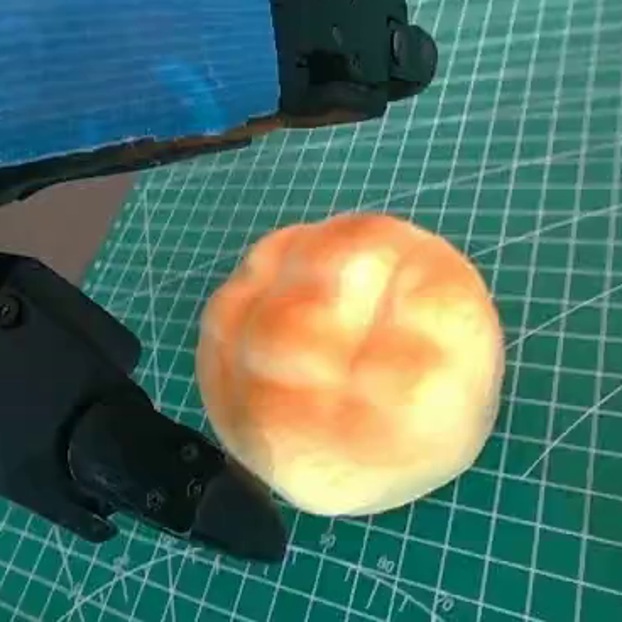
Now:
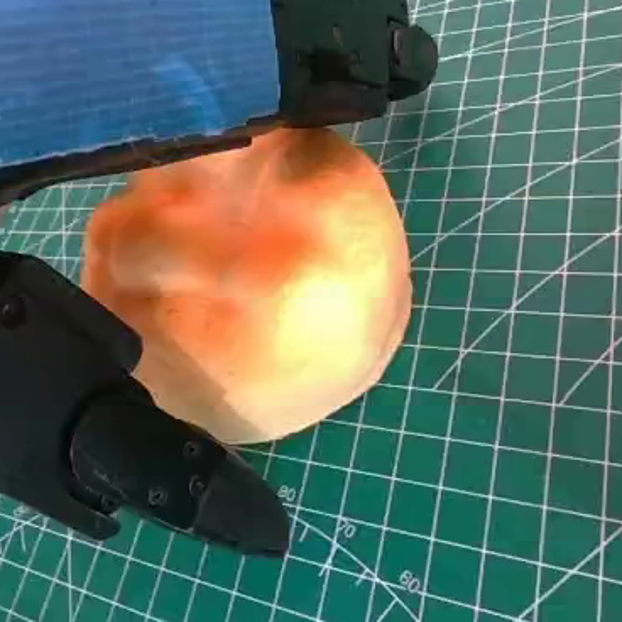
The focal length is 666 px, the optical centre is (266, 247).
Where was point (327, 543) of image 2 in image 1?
[425, 613]
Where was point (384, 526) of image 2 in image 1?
[480, 602]
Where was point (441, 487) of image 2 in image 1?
[534, 570]
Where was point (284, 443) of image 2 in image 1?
[382, 517]
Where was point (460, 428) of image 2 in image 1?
[550, 516]
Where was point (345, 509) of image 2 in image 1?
[442, 583]
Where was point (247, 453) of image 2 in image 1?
[343, 524]
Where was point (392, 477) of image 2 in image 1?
[487, 557]
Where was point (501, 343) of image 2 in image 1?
[585, 440]
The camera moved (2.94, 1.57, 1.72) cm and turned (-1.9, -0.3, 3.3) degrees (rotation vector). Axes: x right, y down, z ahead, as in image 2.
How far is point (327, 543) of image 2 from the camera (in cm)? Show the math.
In image 1: (425, 613)
Lens distortion: small
With the camera's turn undone = (425, 613) rotated by (1.9, 0.3, -3.3) degrees = (446, 576)
Parallax in x = 446 - 327 = 119 px
Pixels from centre = 446 - 266 = 180 px
Depth = (focal length × move right - pixels from centre × move ahead) / parallax = (666 × 2.94 - 180 × 1.72) / 119 = (1958.04 - 309.6) / 119 = 1648.44 / 119 = 13.9 cm
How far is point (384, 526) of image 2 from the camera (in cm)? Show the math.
In image 1: (480, 602)
Lens distortion: small
With the camera's turn undone = (480, 602) rotated by (1.9, 0.3, -3.3) degrees = (499, 562)
Parallax in x = 499 - 384 = 115 px
Pixels from centre = 499 - 266 = 233 px
Depth = (focal length × move right - pixels from centre × move ahead) / parallax = (666 × 2.94 - 233 × 1.72) / 115 = (1958.04 - 400.76) / 115 = 1557.28 / 115 = 13.5 cm
